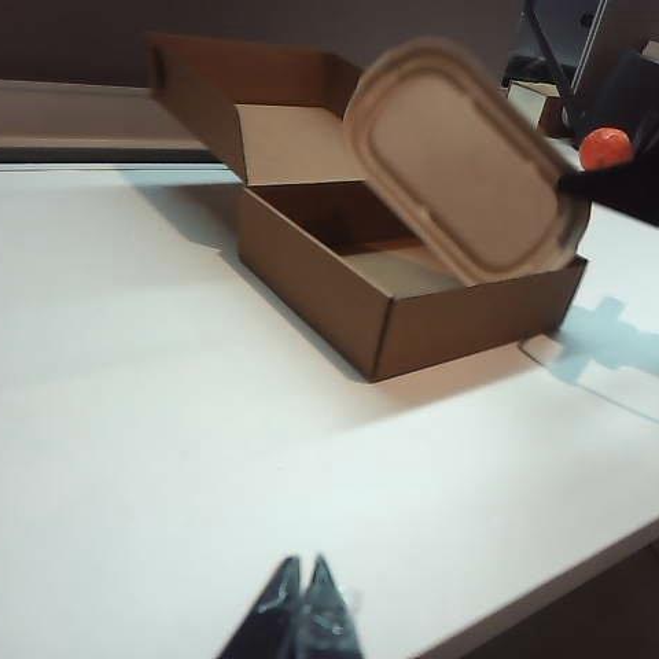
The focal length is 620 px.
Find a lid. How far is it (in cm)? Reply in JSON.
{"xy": [451, 157], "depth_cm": 47.3}
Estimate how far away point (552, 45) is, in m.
1.191
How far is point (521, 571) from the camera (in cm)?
29.8
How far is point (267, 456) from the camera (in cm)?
33.0
